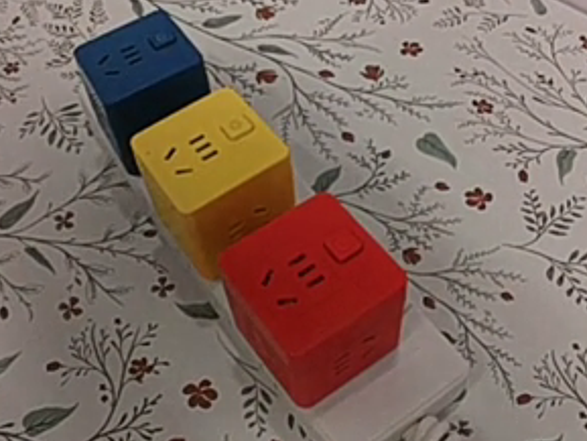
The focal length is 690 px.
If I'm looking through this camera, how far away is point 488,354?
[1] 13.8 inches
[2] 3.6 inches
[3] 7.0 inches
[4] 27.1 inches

1

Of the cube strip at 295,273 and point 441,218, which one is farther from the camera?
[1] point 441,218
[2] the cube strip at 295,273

1

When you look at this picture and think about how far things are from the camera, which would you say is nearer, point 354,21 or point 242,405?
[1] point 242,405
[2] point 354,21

1

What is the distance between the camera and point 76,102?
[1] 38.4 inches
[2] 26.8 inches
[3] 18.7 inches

3

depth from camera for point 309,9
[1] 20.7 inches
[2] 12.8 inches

1

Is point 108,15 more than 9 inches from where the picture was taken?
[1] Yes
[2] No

1

